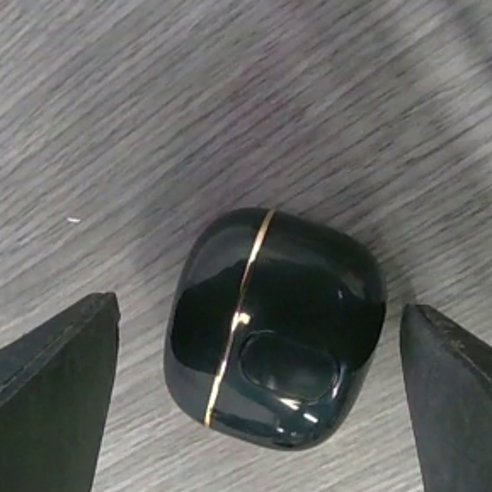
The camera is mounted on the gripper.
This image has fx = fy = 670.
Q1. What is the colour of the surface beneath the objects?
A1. The surface is grey with darker streaks.

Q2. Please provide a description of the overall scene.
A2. A glossy, dark, rounded case with a thin gold-coloured line across it rests on a grey, streaked surface. Dark gripper fingers extend into view from the lower left and lower right. Light reflects from the shiny top of the case.

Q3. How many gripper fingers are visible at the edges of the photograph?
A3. Two gripper fingers.

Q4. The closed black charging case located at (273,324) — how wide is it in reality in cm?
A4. The real-world width of the closed black charging case located at (273,324) is close to 4.4 centimeters.

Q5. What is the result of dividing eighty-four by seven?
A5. Twelve.

